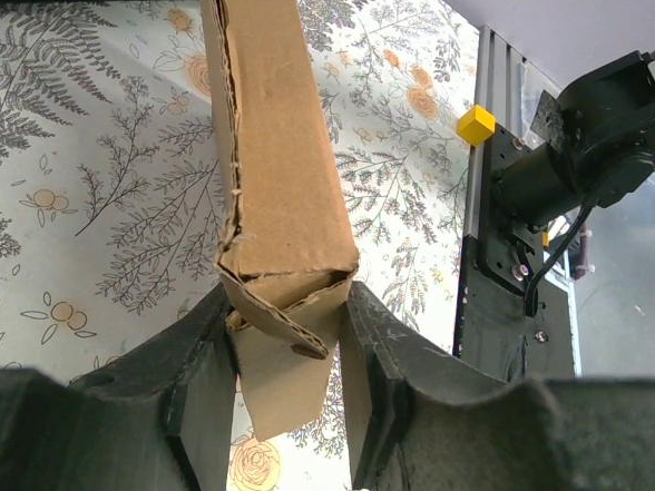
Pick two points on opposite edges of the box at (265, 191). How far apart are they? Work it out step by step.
Physical size ≈ 3.0 cm
Edge pixels: (225, 200), (338, 176)
Size in pixels = √((338 − 225)² + (200 − 176)²) = 116 px
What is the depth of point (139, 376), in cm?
7.4
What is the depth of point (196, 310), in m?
0.111
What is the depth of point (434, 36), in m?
0.553
